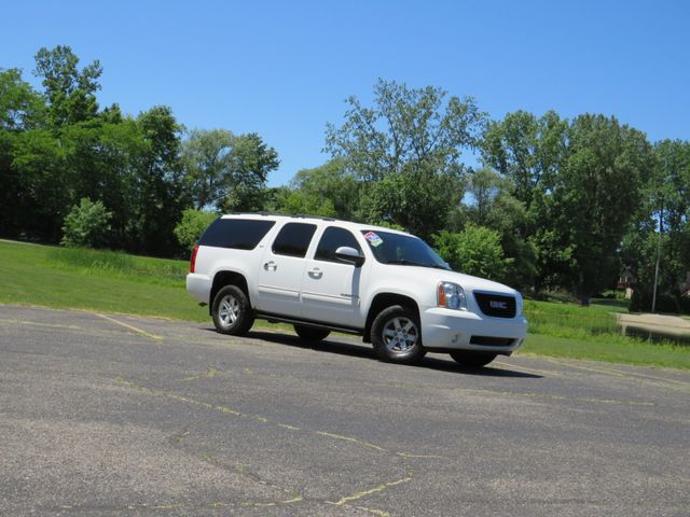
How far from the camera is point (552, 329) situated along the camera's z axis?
97.6 feet

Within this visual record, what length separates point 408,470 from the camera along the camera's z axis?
5.44 meters

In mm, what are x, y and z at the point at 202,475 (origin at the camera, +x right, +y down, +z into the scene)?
(-838, 1275, 4859)

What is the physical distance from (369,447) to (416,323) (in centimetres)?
598

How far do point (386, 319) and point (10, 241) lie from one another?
56841 millimetres

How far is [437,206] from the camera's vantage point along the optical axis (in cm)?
7769

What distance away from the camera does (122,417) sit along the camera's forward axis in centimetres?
624

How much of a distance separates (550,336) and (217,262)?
49.8 ft

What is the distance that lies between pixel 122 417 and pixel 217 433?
792 mm

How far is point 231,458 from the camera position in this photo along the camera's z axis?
17.4ft

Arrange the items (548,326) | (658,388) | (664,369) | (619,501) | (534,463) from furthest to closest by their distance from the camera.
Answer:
1. (548,326)
2. (664,369)
3. (658,388)
4. (534,463)
5. (619,501)

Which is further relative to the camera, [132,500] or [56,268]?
[56,268]

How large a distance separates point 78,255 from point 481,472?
113 ft

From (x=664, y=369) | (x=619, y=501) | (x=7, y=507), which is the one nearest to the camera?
(x=7, y=507)

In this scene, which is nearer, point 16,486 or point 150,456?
point 16,486

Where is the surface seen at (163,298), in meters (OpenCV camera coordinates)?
(-5.03, 1.12, 22.91)

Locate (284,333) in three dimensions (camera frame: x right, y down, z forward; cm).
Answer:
(-119, 146, 1614)

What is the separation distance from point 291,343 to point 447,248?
59.7 metres

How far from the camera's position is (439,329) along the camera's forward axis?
11547mm

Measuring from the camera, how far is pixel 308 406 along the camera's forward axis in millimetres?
7484

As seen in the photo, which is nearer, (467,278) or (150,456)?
(150,456)

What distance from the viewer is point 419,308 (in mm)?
11797

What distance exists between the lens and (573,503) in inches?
193
